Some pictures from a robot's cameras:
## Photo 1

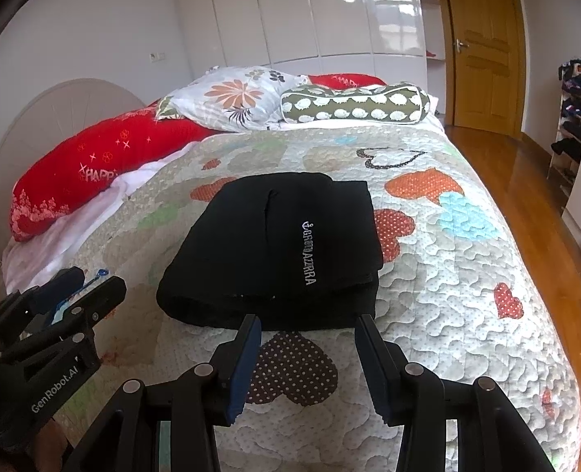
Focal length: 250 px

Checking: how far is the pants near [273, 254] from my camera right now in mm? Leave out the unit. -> 215
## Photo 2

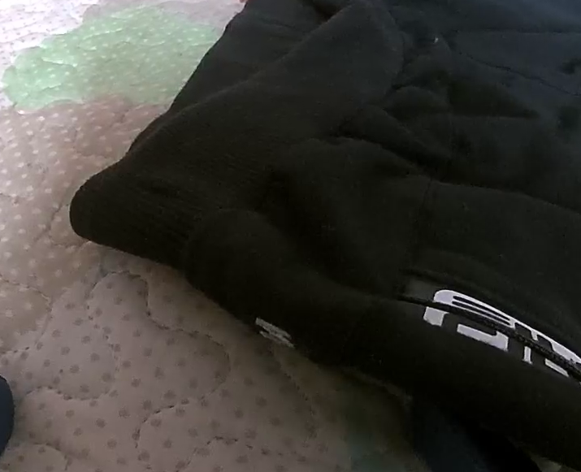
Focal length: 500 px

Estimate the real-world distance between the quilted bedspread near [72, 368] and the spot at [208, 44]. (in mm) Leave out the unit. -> 142
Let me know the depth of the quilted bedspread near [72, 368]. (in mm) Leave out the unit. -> 101
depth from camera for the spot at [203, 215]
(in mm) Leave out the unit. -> 108
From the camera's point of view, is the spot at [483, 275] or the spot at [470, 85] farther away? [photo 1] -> spot at [470, 85]
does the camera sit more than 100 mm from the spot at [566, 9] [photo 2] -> yep
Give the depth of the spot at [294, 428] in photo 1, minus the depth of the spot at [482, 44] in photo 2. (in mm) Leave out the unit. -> -59
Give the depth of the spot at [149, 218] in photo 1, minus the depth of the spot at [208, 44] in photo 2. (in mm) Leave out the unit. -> 231
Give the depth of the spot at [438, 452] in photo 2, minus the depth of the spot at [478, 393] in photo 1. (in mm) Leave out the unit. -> 39
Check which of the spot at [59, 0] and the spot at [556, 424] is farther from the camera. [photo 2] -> spot at [59, 0]
